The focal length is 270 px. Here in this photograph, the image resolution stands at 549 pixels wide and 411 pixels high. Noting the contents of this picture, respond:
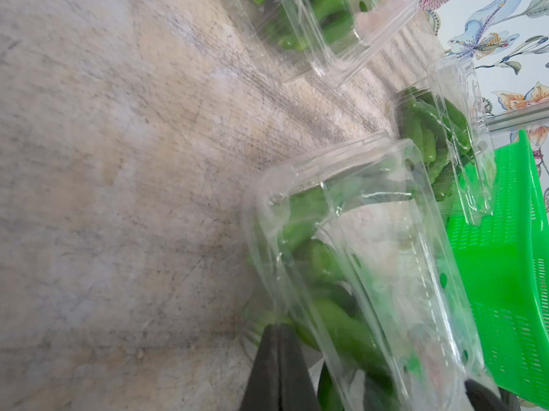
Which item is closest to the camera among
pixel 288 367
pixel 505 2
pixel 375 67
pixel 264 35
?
pixel 288 367

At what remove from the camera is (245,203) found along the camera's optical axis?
157mm

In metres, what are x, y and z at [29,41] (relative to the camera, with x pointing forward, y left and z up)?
(0.098, 0.090, 0.057)

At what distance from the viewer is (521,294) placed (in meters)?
0.268

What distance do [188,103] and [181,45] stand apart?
0.030 m

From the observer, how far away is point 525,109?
2.152ft

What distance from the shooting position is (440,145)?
0.299m

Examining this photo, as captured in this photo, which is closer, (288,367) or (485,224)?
(288,367)

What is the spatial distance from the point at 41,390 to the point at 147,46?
0.134 m

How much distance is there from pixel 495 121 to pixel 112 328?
92.8cm

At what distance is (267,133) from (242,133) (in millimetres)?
21

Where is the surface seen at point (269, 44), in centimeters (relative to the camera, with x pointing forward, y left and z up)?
(16.6, 0.3, 9.6)

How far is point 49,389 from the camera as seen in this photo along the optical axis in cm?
9.6

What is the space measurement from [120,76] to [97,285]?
0.083 metres

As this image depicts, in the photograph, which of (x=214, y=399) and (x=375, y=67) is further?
(x=375, y=67)

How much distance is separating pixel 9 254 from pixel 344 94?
24.3 cm

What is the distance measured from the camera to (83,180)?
10.6 centimetres

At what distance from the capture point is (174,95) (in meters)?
0.134

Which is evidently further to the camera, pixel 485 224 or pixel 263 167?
pixel 485 224

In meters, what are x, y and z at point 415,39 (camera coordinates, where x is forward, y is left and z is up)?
(0.409, -0.224, 0.249)

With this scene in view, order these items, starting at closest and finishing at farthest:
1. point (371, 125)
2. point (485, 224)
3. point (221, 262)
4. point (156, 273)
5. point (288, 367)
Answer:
point (288, 367) → point (156, 273) → point (221, 262) → point (371, 125) → point (485, 224)

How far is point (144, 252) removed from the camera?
0.119 meters

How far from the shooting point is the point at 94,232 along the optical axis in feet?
0.353
